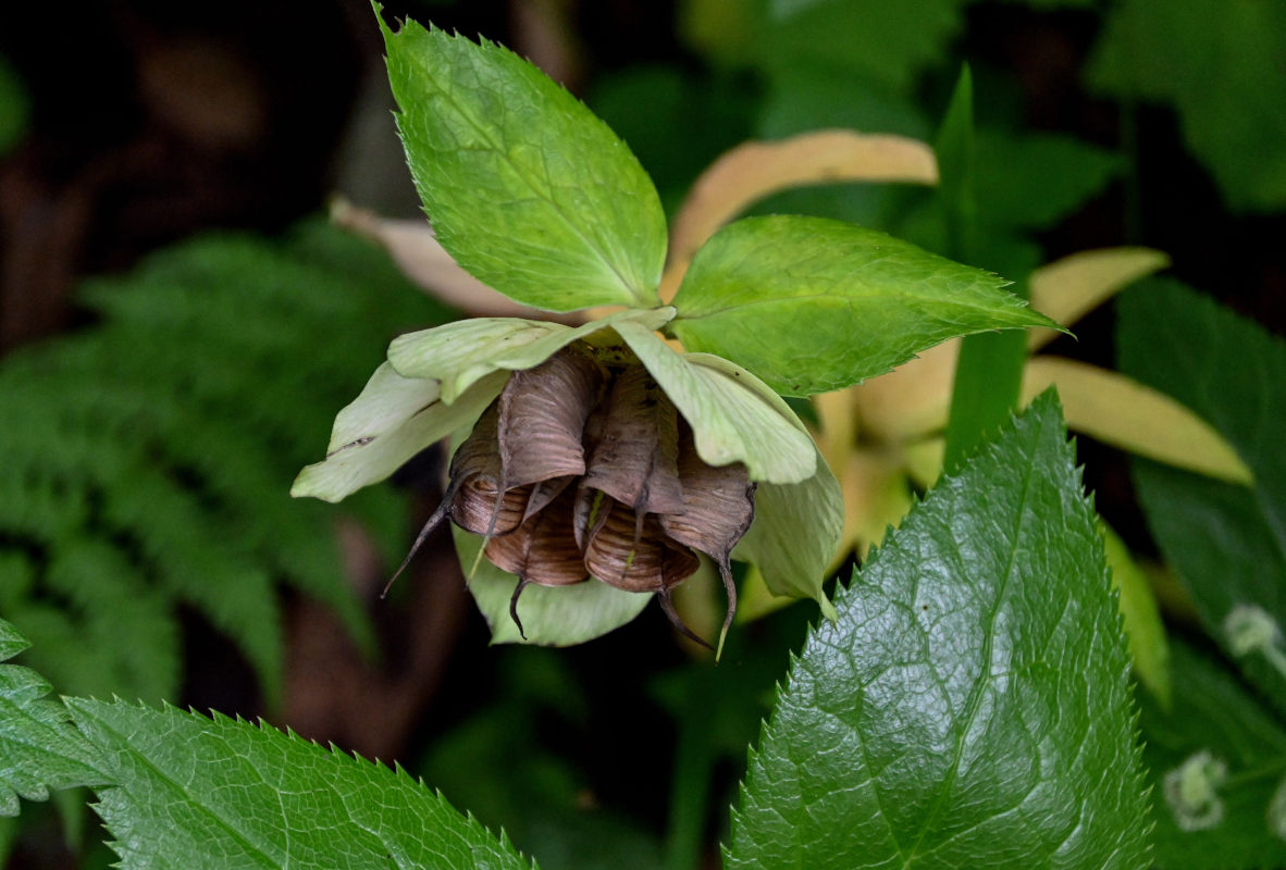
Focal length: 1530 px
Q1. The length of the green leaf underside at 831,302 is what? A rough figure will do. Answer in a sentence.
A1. The longest measurement of the green leaf underside at 831,302 is around 0.04 metres.

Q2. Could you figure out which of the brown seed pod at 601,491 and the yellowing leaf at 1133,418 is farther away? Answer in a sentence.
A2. Seen from the camera, of the brown seed pod at 601,491 and the yellowing leaf at 1133,418 the further one is the yellowing leaf.

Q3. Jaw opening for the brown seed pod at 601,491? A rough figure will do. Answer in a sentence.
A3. A gripper closing on the brown seed pod at 601,491 needs an opening of about 0.03 metres.

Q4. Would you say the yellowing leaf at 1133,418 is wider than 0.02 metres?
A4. no

